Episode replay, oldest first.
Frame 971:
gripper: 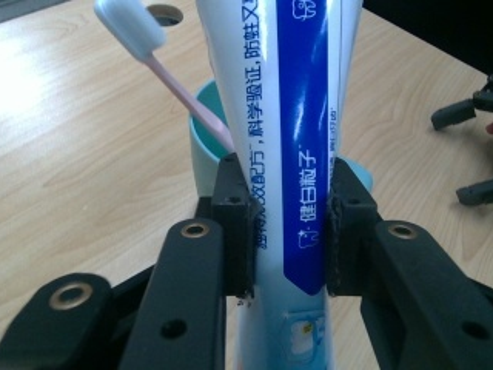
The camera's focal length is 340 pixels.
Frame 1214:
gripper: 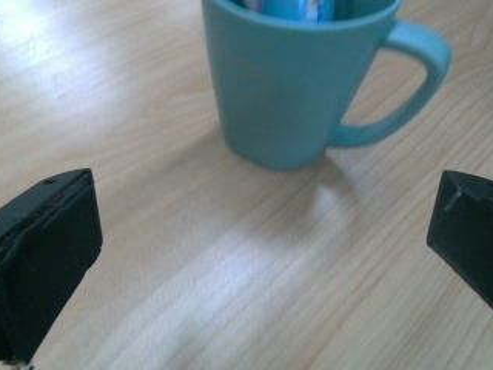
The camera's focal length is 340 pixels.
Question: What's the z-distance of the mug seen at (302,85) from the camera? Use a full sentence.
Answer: In camera coordinates, the mug seen at (302,85) has a depth of 14.6 centimeters.

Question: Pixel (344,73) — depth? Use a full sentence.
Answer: In this image, the depth of pixel (344,73) is roughly 14.5 centimeters.

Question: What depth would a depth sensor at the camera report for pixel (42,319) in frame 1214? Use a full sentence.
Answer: Looking through the camera, pixel (42,319) in frame 1214 is about 6.4 centimeters away.

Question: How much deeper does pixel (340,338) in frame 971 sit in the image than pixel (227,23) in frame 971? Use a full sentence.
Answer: The front-to-back separation from pixel (227,23) in frame 971 back to pixel (340,338) in frame 971 is 15.0 centimeters.

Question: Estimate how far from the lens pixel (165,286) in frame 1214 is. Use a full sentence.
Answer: From the lens, pixel (165,286) in frame 1214 is about 16.8 centimeters away.

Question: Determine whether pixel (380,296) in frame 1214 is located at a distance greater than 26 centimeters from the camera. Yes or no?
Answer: No.

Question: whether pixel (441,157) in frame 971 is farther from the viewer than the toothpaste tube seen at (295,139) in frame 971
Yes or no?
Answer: Yes.

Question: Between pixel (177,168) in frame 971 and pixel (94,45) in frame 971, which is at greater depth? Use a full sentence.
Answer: Of pixel (177,168) in frame 971 and pixel (94,45) in frame 971, the one farther from the camera is pixel (94,45) in frame 971.

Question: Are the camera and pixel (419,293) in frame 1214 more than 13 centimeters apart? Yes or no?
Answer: Yes.

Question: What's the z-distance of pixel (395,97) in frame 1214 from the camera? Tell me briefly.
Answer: Pixel (395,97) in frame 1214 is at a depth of 24.8 centimeters.

